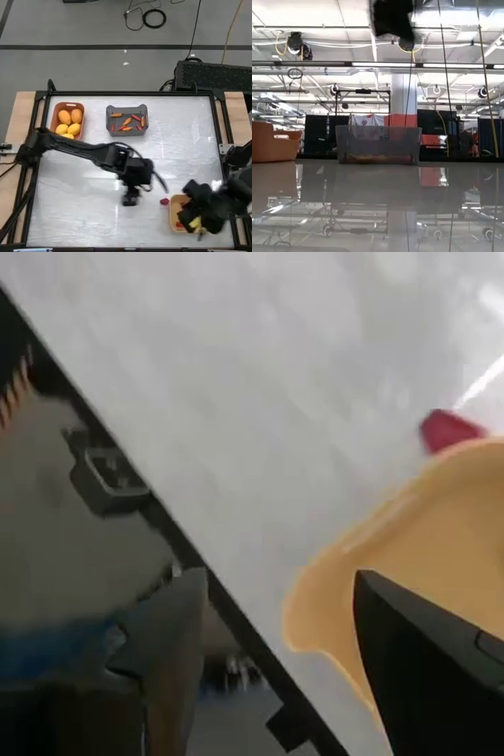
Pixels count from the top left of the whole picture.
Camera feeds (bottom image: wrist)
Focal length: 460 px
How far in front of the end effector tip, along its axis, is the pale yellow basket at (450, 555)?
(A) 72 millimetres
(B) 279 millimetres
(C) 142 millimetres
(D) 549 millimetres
C
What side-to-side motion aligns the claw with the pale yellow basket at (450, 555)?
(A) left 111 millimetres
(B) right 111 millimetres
B
